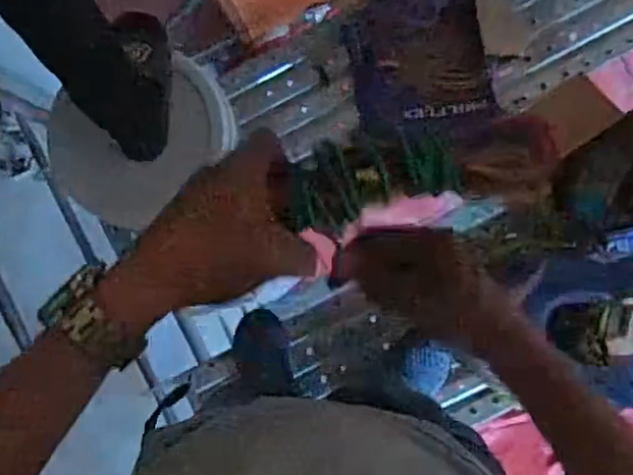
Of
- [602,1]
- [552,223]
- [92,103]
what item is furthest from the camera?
[602,1]

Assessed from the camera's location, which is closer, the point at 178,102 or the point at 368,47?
the point at 178,102

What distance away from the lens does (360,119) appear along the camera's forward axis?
144.6cm

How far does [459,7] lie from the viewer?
1358mm

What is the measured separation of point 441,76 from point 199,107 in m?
0.537

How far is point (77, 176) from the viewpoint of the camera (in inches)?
42.61

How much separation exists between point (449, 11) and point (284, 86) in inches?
15.24

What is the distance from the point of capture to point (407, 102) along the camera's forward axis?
55.53 inches

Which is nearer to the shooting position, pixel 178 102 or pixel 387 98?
pixel 178 102

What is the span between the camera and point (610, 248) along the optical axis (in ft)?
3.979

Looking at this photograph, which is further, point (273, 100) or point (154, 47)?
point (273, 100)

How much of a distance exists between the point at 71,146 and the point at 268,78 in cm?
53.6

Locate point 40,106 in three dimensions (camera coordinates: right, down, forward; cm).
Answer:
(-41.7, -19.8, 100.9)

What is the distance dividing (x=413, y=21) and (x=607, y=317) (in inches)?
27.58

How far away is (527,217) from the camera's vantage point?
1.301 metres

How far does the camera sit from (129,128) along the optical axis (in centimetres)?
111.0

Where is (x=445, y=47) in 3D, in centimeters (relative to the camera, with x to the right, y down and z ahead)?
(27.2, -40.0, 138.4)

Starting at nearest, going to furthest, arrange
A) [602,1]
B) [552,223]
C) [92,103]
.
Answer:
[92,103] → [552,223] → [602,1]

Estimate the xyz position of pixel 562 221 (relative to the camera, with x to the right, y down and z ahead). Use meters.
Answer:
(0.480, -0.031, 1.285)

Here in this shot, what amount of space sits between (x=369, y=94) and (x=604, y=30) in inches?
21.39

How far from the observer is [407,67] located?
139.5 centimetres

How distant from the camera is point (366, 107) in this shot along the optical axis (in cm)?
143.9

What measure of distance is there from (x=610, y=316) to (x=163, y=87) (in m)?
0.853
